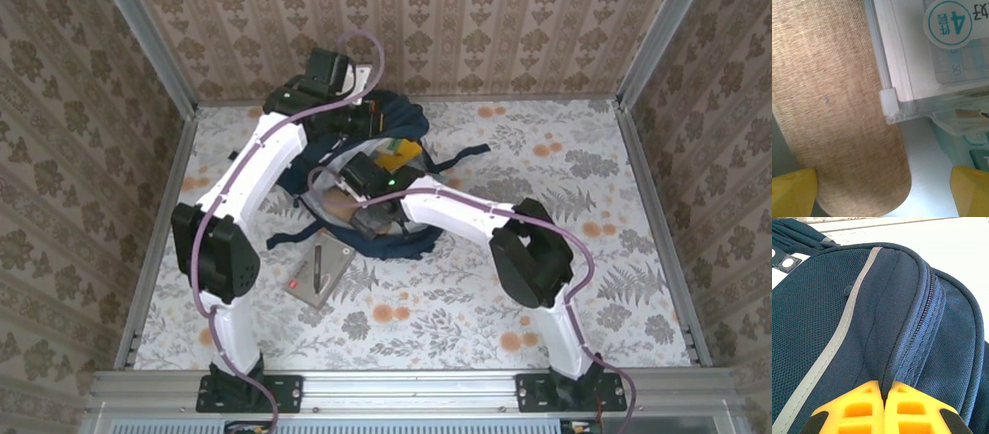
Distance from pixel column 896, row 276 to pixel column 896, row 331 in cm? Just the number. -> 4.2
Let me know the depth of pixel column 863, row 408. In cm, please. Just the number. -> 7.2
Which is farther out, pixel column 789, row 392 or pixel column 882, row 392? -> pixel column 789, row 392
